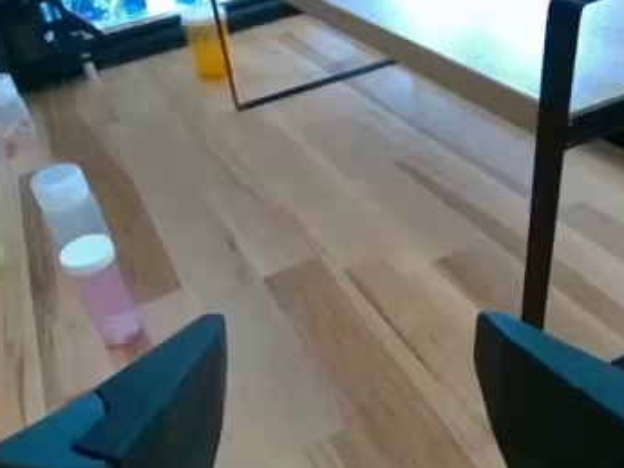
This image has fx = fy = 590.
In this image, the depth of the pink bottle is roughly 29 cm.
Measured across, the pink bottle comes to 2 cm.
